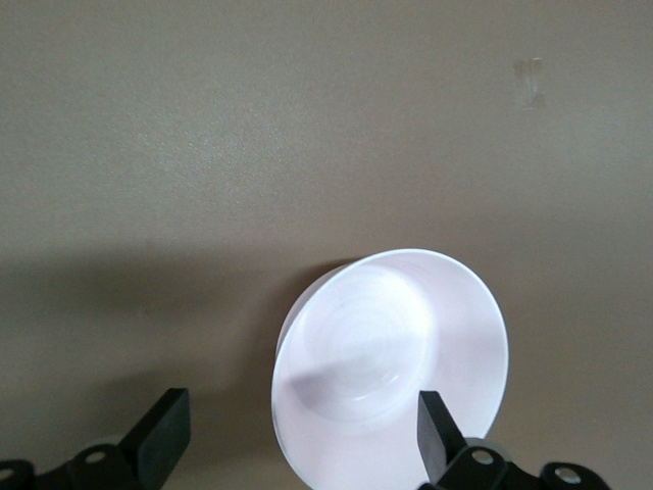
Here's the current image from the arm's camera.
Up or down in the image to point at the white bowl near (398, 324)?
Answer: Up
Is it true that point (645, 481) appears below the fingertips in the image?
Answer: Yes
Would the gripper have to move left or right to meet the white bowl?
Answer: Right
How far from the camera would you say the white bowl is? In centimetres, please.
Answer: 22.5 cm
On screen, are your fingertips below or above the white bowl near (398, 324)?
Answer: Below
